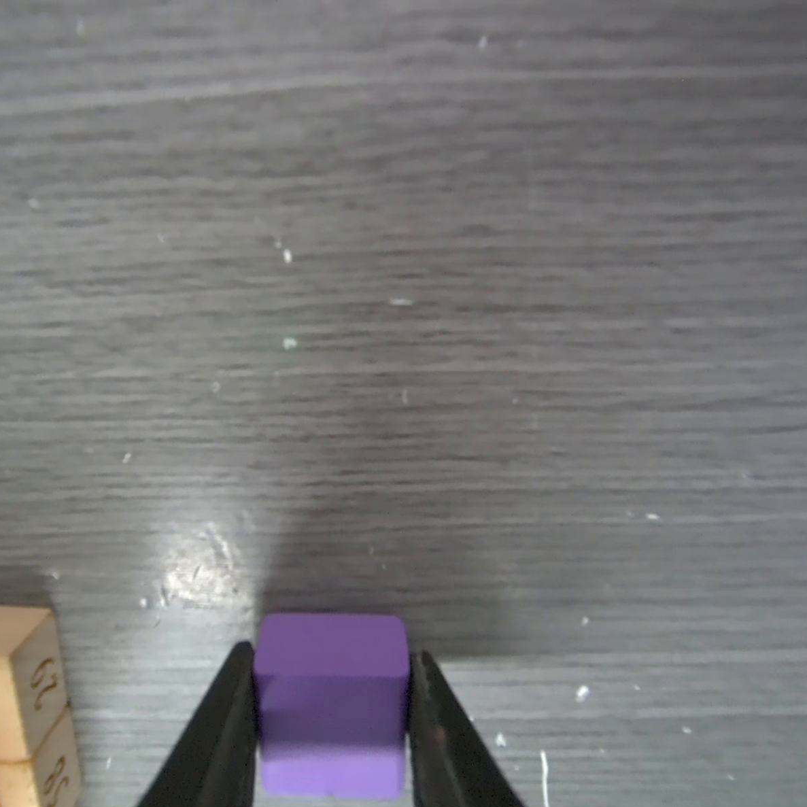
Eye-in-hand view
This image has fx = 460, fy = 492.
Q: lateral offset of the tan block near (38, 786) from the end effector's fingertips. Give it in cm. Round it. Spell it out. Left by six centimetres.
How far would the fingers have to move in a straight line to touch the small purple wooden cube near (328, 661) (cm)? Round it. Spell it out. One centimetre.
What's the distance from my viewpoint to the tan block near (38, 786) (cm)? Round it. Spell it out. Ten centimetres.
